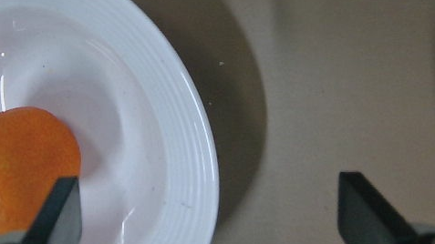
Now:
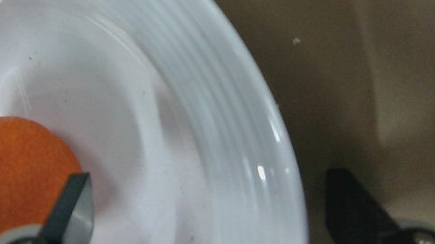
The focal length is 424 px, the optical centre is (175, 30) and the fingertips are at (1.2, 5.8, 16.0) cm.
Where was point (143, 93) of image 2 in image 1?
[123, 92]
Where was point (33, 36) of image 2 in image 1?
[46, 51]
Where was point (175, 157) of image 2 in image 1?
[144, 136]
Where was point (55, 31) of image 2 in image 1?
[62, 48]
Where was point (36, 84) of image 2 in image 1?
[47, 84]
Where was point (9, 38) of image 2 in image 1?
[28, 52]
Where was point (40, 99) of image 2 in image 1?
[50, 95]
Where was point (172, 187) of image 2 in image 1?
[141, 157]
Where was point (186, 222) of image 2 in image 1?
[150, 180]
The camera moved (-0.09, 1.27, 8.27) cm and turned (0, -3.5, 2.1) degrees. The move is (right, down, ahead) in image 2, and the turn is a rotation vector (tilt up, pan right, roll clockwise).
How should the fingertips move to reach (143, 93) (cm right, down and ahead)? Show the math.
Same point in image 1: (123, 92)
Lens distortion: small
With the camera's turn undone = (123, 92) rotated by (0, 3.5, -2.1) degrees = (151, 93)
Shift in x = 151 - 143 = 8 px, too small to triangulate
Estimated depth: about 15.3 cm
Right of the camera = (x - centre x) * depth / focal length = (143 - 175) * 15.3 / 424 = -1.2 cm
Down from the camera = (y - centre y) * depth / focal length = (93 - 30) * 15.3 / 424 = 2.3 cm
From the fingertips = (right, down, depth) - fingertips = (-1.2, 2.3, 15.3) - (1.2, 5.8, 16.0) = (-2.4, -3.5, -0.7) cm
Would the fingertips close on that exact spot? no
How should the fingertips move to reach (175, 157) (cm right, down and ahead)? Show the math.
Same point in image 1: (144, 136)
Lens distortion: small
With the camera's turn undone = (144, 136) rotated by (0, 3.5, -2.1) degrees = (174, 136)
Shift in y = 136 - 157 = -21 px
Pixels from centre = 136 - 30 = 106 px
Depth = (focal length * move down - pixels from centre * move ahead) / shift = (424 * 1.27 - 106 * 8.27) / (-21) = (538.48 - 876.62) / (-21) = -338.14 / (-21) = 16.1 cm
Right of the camera = (x - centre x) * depth / focal length = (175 - 175) * 16.1 / 424 = 0.0 cm
Down from the camera = (y - centre y) * depth / focal length = (157 - 30) * 16.1 / 424 = 4.8 cm
From the fingertips = (right, down, depth) - fingertips = (0.0, 4.8, 16.1) - (1.2, 5.8, 16.0) = (-1.2, -1.0, 0.1) cm
Would the fingertips close on that exact spot? yes
